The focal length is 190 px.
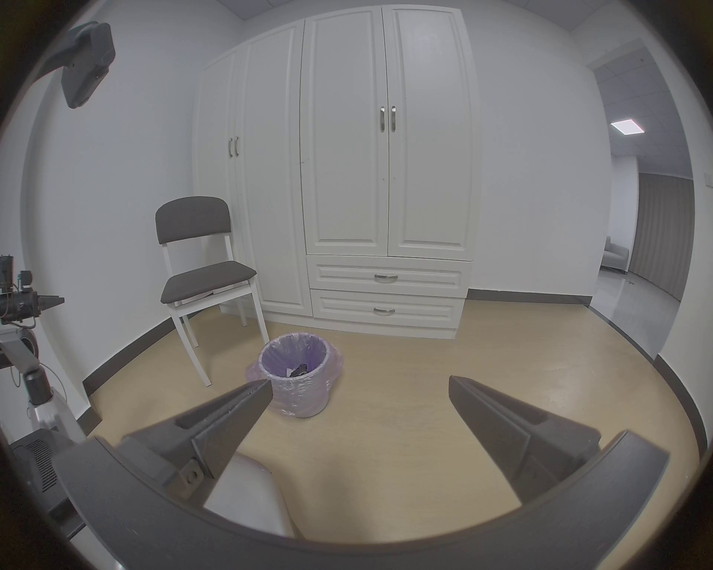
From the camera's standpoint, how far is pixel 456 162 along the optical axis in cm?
65.3

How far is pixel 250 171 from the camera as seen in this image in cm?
82.2

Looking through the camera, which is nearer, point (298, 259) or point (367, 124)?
point (367, 124)

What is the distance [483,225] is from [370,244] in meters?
0.95

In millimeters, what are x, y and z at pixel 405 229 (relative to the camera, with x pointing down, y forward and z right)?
(-246, 806, 215)

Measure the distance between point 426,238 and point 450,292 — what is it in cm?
28.5

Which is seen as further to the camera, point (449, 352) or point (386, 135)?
point (449, 352)

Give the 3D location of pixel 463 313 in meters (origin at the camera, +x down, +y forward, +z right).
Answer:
(0.196, 1.232, 0.747)

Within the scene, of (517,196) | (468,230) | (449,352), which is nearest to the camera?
(468,230)

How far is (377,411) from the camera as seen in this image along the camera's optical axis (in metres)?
0.62

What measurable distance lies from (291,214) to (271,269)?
33.4 cm

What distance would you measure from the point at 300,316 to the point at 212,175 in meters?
1.00

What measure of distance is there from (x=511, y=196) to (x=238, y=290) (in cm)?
177.0

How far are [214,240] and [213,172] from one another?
0.41 metres

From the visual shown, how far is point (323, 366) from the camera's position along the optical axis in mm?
526

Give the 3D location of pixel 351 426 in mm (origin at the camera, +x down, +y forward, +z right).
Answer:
(478, 563, -17)

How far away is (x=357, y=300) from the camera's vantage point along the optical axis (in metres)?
0.99

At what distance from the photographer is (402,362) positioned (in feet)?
2.77

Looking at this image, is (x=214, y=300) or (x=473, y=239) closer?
(x=214, y=300)

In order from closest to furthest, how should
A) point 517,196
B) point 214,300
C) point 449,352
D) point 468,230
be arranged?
point 214,300 < point 468,230 < point 449,352 < point 517,196

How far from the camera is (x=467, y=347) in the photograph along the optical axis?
2.980 ft

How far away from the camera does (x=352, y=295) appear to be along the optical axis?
97.7cm

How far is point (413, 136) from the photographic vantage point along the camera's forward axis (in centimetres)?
64.9
